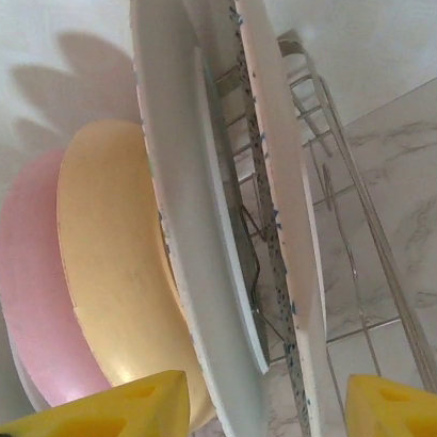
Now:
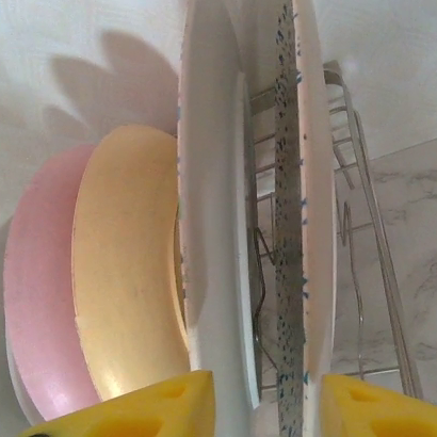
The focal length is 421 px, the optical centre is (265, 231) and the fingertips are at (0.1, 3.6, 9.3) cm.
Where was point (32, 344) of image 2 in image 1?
[36, 343]
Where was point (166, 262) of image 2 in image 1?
[155, 243]
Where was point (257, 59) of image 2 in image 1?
[216, 40]
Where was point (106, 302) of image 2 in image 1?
[101, 289]
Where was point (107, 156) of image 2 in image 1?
[79, 150]
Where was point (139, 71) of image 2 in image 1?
[100, 70]
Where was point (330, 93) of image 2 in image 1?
[294, 62]
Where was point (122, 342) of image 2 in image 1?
[124, 326]
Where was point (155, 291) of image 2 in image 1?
[148, 272]
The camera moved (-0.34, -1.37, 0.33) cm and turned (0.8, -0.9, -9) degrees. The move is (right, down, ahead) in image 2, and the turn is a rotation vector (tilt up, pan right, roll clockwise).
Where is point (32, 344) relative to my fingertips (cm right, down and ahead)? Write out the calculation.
Match in image 1: (36, 343)
Lens distortion: small
Corrected for the turn = (36, 343) rotated by (-0.8, 0.9, 9) degrees = (29, 312)
Shift in y = 312 − 344 = -32 px
Pixels from centre = 312 − 231 = 81 px
Depth = (focal length × move down − pixels from centre × move ahead) / shift = (421 × (-1.37) − 81 × 0.33) / (-32) = (-576.77 − 26.73) / (-32) = -603.5 / (-32) = 18.9 cm
Right of the camera = (x − centre x) × depth / focal length = (32 − 265) × 18.9 / 421 = -10.5 cm
Down from the camera = (y − centre y) × depth / focal length = (344 − 231) × 18.9 / 421 = 5.1 cm
From the fingertips = (right, down, depth) − fingertips = (-10.5, 5.1, 18.9) − (0.1, 3.6, 9.3) = (-10.6, 1.5, 9.6) cm
Between the fingers? no
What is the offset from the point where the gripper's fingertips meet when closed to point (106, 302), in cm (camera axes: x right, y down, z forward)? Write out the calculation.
Match in image 1: (101, 289)
Lens distortion: small
Corrected for the turn = (101, 289) rotated by (-0.8, 0.9, 9) degrees = (101, 269)
Shift in y = 269 − 302 = -33 px
Pixels from centre = 269 − 231 = 38 px
Depth = (focal length × move down − pixels from centre × move ahead) / shift = (421 × (-1.37) − 38 × 0.33) / (-33) = (-576.77 − 12.54) / (-33) = -589.31 / (-33) = 17.9 cm
Right of the camera = (x − centre x) × depth / focal length = (106 − 265) × 17.9 / 421 = -6.8 cm
Down from the camera = (y − centre y) × depth / focal length = (302 − 231) × 17.9 / 421 = 3.0 cm
From the fingertips = (right, down, depth) − fingertips = (-6.8, 3.0, 17.9) − (0.1, 3.6, 9.3) = (-6.9, -0.6, 8.6) cm
Between the fingers? no
